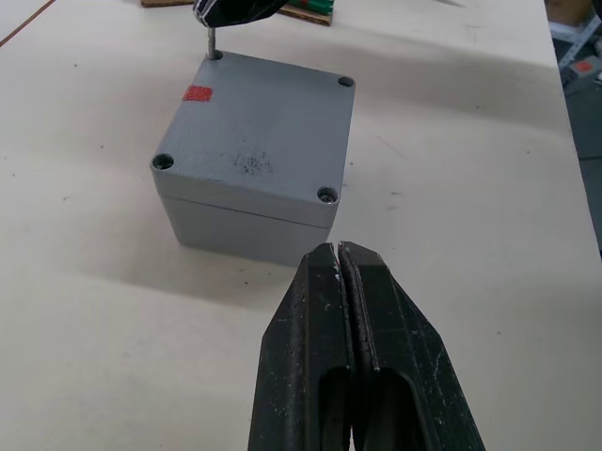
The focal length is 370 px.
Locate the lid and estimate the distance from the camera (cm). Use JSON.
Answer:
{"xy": [260, 132], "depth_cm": 15.0}

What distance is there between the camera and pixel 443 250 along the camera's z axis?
7.74 inches

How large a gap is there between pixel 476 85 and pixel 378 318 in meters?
0.276

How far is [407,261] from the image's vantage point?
190 millimetres

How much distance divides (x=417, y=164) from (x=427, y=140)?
0.025 m

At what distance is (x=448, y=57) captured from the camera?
0.295 metres

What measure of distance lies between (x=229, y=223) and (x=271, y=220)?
1.9cm

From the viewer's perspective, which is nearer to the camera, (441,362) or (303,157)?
(441,362)

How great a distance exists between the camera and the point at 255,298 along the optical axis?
170 mm

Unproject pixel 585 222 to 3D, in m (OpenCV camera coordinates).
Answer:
(0.173, -0.002, 0.221)

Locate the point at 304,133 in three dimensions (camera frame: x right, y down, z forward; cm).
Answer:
(0.1, -3.8, 15.2)

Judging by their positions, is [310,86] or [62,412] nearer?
[62,412]

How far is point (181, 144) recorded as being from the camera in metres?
0.143

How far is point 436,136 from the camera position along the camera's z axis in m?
0.242

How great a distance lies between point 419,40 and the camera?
0.302 metres

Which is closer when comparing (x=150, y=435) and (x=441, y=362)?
(x=441, y=362)

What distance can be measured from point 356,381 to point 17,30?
0.315m

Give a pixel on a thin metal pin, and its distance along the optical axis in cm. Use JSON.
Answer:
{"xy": [213, 43], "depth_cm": 17.0}

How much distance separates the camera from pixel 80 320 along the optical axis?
0.509 ft
